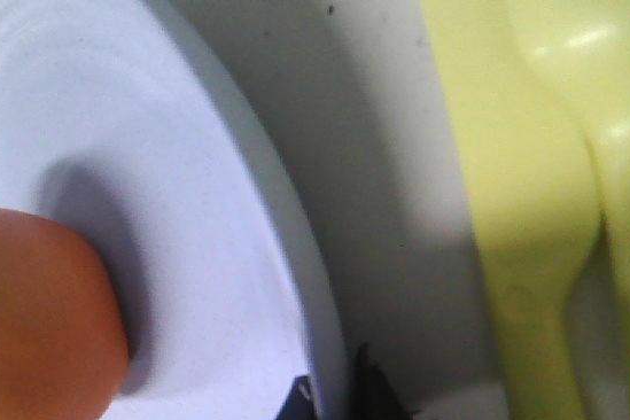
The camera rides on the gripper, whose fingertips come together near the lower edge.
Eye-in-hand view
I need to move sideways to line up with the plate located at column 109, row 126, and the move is 6 centimeters to the left.
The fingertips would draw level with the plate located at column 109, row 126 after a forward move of 5 centimeters.
